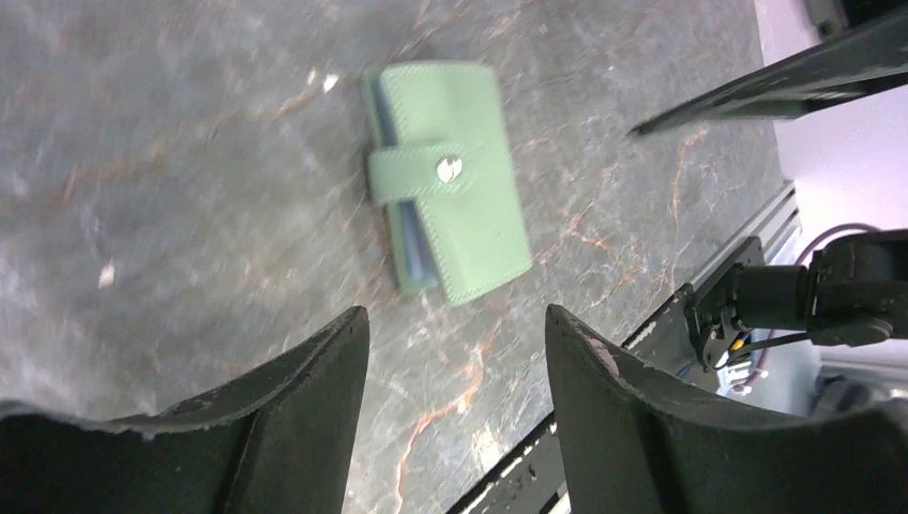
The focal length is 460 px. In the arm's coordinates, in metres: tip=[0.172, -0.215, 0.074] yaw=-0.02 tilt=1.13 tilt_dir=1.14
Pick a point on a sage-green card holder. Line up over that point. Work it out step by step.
Sage-green card holder: pixel (442, 186)
Spot straight below the gripper: (355, 314)
Error right in the picture ≈ 0.023 m
Error up in the picture ≈ 0.053 m
Picture right, in the arm's axes = (cos(yaw), sin(yaw)) = (cos(-0.02), sin(-0.02)) = (1.000, -0.020)
Picture up, in the arm's axes = (-sin(yaw), cos(yaw)) = (0.020, 1.000)
Move = error right · picture right + error up · picture up = 0.023 · (1.000, -0.020) + 0.053 · (0.020, 1.000) = (0.024, 0.053) m
New position = tip + move = (0.172, -0.215) + (0.024, 0.053) = (0.196, -0.162) m
Length of the move = √(0.024² + 0.053²) = 0.058 m
Lined up to begin with (within 0.02 m)? 0.058 ≥ 0.02, so no
